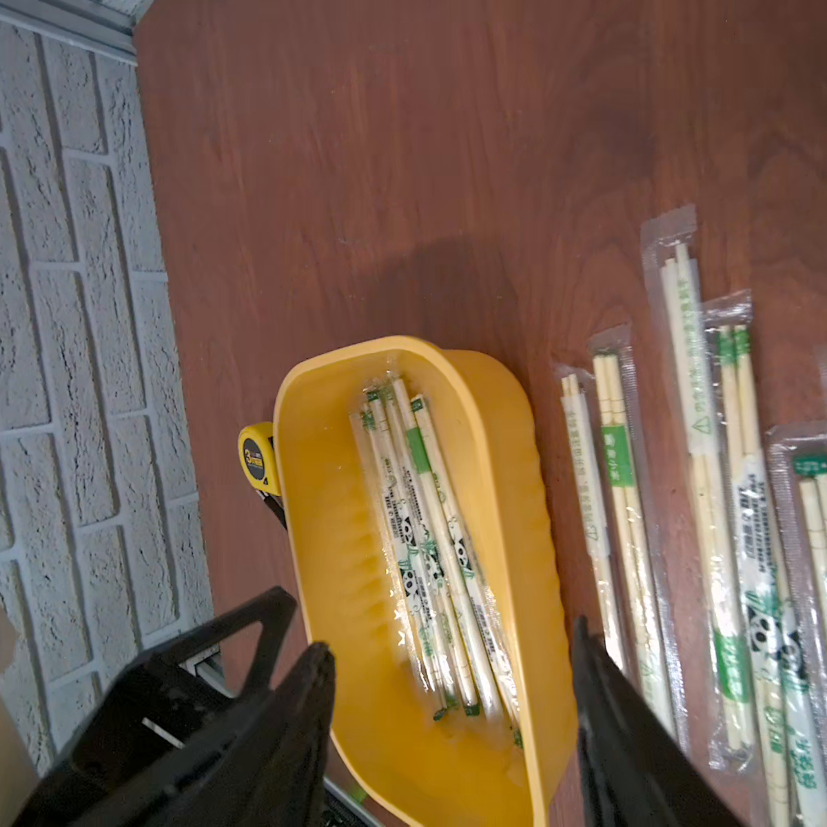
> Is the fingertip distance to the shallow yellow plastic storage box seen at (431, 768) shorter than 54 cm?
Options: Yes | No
Yes
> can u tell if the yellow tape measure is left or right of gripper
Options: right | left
left
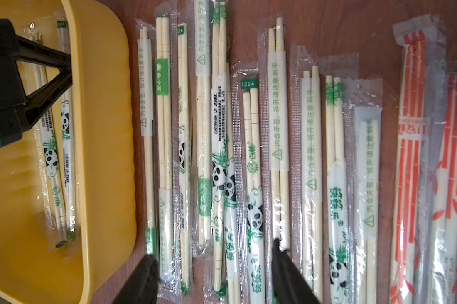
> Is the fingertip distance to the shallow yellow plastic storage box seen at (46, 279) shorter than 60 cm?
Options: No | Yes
Yes
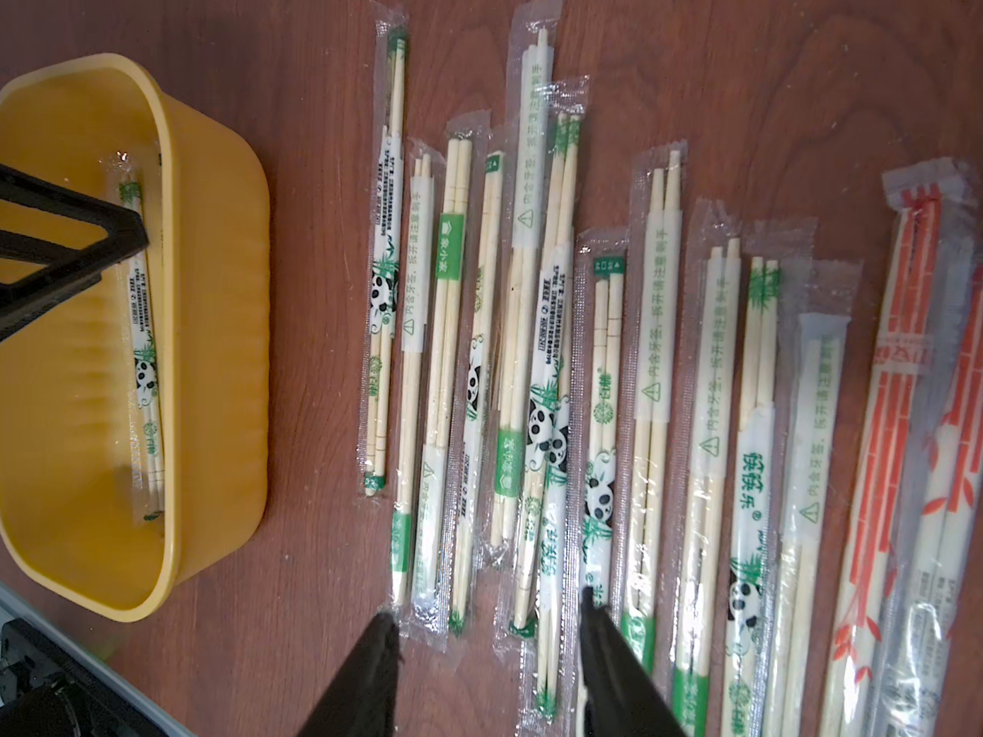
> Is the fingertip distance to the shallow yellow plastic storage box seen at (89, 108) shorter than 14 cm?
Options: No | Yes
No
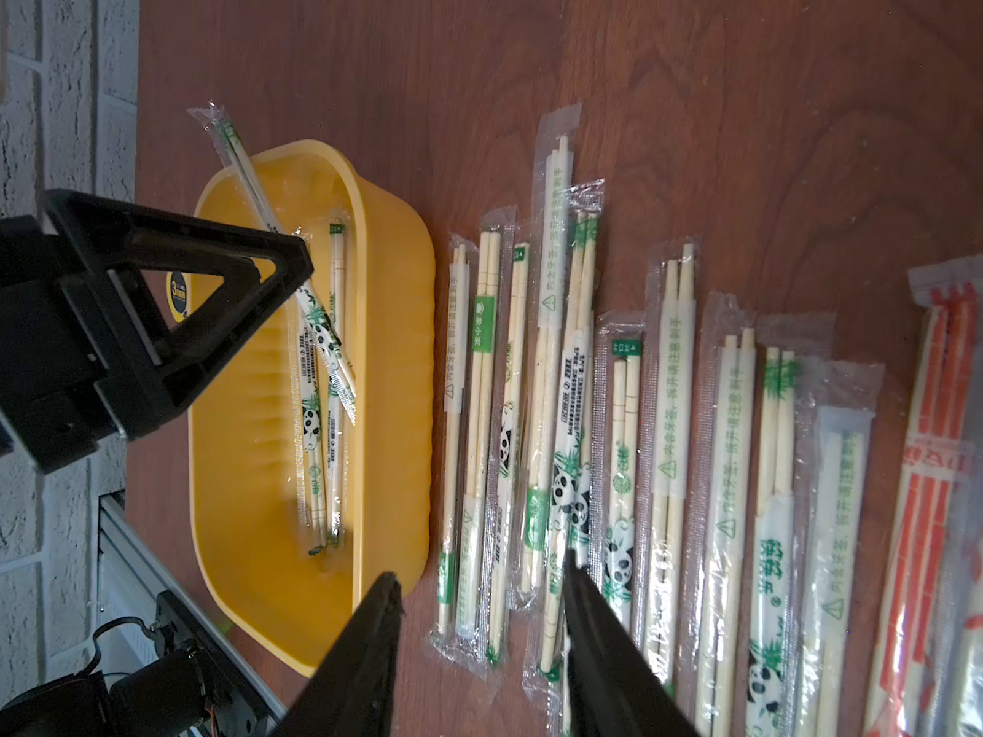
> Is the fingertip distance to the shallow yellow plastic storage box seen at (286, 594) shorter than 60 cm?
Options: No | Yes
Yes
